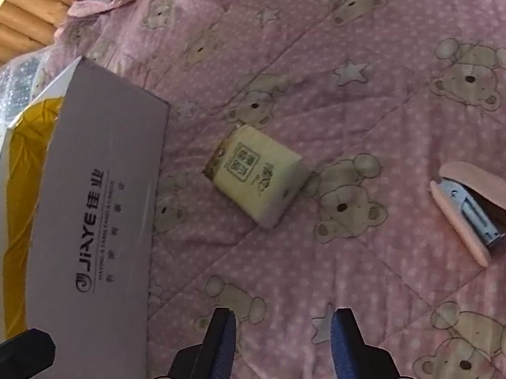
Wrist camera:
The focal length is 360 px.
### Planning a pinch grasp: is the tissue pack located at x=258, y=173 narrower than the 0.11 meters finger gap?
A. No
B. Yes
B.

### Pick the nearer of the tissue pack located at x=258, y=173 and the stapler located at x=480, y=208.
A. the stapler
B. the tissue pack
A.

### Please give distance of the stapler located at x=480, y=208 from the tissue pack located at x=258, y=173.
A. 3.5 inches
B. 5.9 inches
B.

